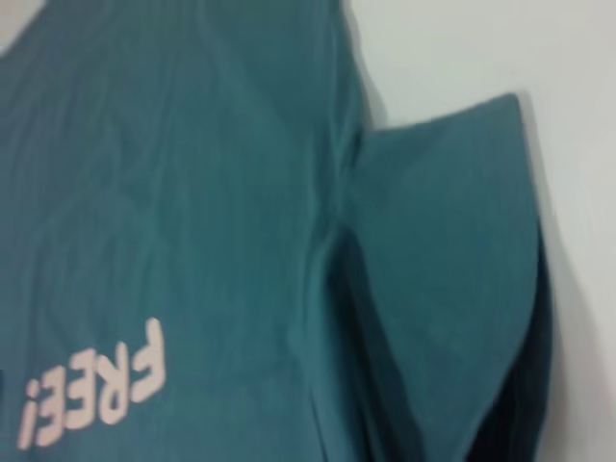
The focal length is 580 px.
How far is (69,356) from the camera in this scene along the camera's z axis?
0.438 m

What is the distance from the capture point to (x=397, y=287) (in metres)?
0.267

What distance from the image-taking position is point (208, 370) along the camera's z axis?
335 mm

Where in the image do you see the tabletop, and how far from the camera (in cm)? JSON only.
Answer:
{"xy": [461, 57], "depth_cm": 28.2}

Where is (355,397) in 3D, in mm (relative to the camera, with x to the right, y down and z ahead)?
(18, 73, 260)

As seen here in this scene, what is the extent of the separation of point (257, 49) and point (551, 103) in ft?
0.691

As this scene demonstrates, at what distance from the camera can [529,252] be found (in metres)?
0.233

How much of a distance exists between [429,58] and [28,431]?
39.6 cm

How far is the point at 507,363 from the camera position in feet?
0.747

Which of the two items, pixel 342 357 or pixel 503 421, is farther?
pixel 342 357

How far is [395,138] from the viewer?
11.55 inches

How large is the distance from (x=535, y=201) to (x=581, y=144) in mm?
28

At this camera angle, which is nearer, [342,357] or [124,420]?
[342,357]

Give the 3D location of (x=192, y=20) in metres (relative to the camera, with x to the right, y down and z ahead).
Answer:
(-0.095, -0.165, 0.456)

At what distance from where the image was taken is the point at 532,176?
9.51 inches

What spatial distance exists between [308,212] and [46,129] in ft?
1.252

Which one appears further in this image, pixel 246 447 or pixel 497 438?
pixel 246 447

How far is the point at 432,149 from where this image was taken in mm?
276
